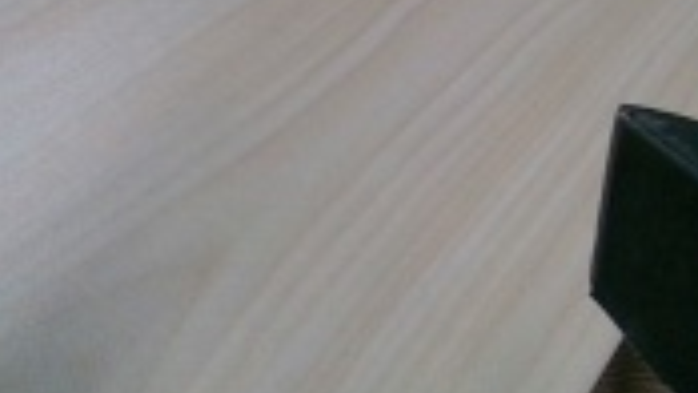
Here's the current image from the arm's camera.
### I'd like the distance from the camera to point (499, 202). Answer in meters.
0.202

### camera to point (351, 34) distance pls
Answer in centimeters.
20.4

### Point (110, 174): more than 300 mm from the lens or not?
no

